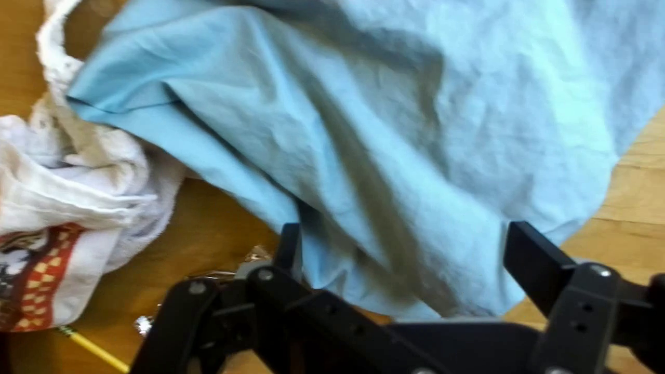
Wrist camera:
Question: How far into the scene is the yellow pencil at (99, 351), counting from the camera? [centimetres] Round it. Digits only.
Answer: 38

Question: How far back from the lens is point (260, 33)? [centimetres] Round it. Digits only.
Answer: 23

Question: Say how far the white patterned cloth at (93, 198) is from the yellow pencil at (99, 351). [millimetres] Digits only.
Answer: 215

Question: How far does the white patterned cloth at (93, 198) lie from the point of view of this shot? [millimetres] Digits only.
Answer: 249

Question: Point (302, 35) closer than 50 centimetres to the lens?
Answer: yes

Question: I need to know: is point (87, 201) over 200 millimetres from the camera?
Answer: yes

